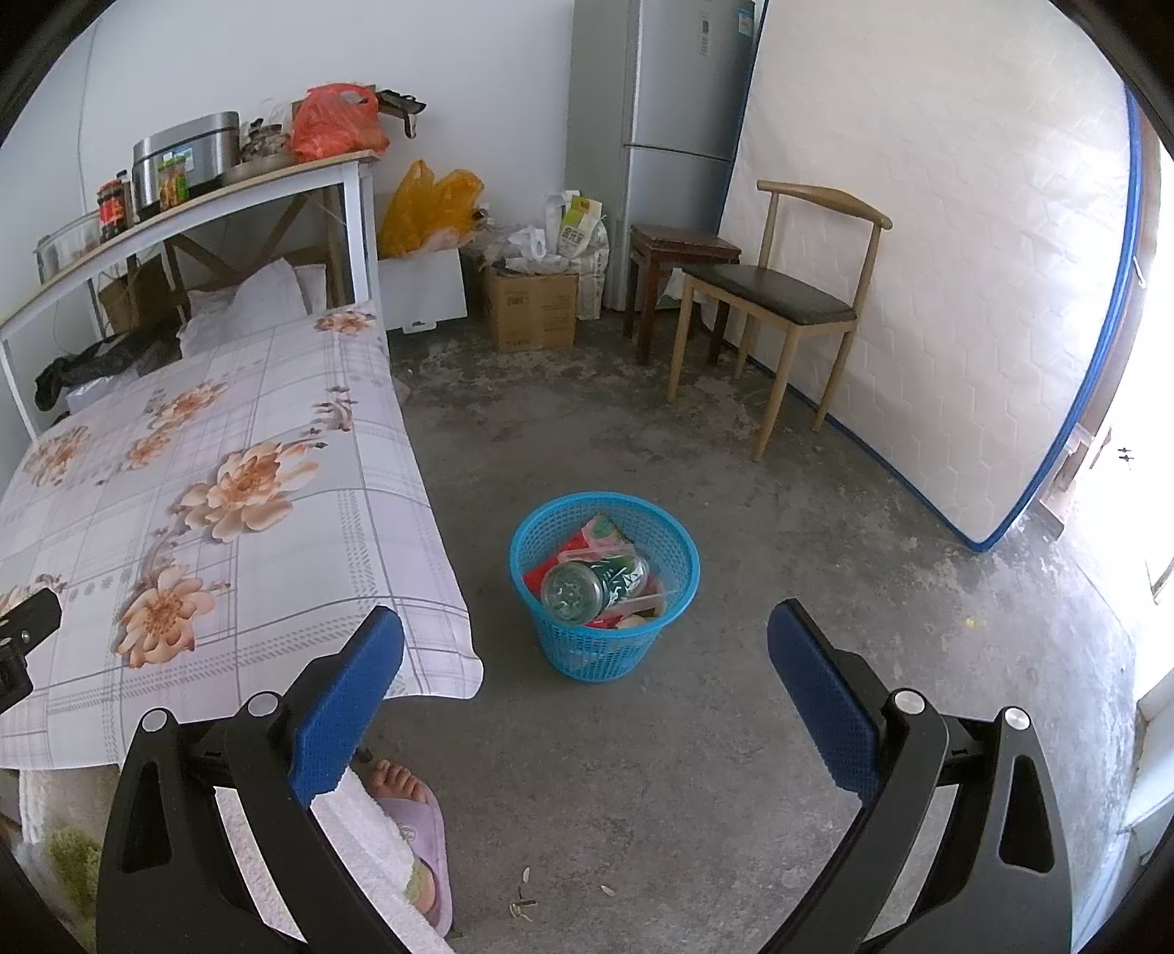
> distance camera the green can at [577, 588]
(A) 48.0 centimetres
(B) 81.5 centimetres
(A)
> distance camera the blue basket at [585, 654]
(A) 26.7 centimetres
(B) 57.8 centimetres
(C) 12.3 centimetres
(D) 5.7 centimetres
(B)
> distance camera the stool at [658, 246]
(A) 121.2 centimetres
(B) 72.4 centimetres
(A)
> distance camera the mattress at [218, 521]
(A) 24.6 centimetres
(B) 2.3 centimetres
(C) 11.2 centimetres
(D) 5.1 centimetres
(A)
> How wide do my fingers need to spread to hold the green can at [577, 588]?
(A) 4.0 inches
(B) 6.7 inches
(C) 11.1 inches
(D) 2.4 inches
(D)
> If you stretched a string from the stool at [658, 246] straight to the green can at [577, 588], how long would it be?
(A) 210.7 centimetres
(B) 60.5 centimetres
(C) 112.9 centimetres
(C)
